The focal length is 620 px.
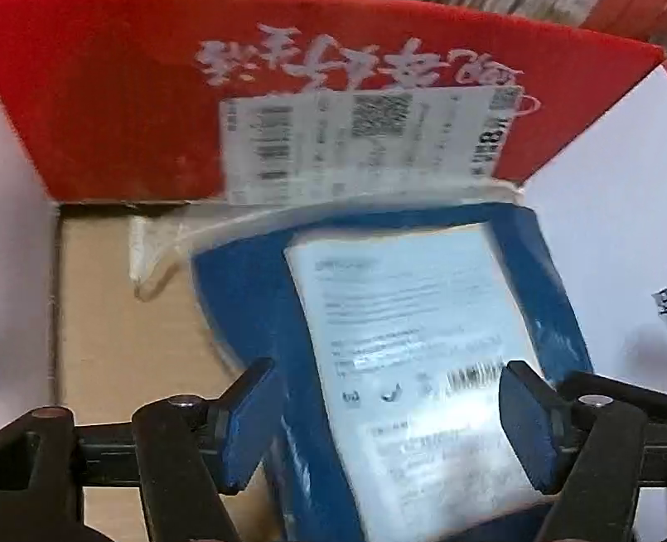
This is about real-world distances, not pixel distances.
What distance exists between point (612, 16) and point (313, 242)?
306 mm

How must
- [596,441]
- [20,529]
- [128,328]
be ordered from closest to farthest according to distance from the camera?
[20,529] → [596,441] → [128,328]

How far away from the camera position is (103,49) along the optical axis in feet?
0.616

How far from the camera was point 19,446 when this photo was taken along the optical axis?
8.8 cm

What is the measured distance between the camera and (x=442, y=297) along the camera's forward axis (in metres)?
0.243

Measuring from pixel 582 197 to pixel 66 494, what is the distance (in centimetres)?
25.9

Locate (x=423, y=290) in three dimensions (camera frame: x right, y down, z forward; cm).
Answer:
(3.5, 0.8, 24.3)

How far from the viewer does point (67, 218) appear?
0.847 feet

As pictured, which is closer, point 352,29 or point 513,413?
point 513,413

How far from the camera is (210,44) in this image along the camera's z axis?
7.75 inches

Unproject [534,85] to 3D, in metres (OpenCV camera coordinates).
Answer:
(0.083, -0.077, 0.241)

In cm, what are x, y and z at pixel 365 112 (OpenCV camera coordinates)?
(1.2, -6.2, 23.8)

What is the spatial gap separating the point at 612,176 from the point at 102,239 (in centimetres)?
23.0

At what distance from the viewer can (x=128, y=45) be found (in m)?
0.190

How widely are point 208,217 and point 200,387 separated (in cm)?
7.1

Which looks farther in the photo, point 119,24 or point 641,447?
point 119,24

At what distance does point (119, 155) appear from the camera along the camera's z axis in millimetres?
232

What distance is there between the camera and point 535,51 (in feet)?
0.737

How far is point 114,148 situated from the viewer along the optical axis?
229mm

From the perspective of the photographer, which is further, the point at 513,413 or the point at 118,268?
the point at 118,268

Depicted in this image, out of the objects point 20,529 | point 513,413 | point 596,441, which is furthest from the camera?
point 513,413

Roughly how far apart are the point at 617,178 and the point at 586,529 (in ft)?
0.755

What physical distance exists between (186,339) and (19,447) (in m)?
0.158
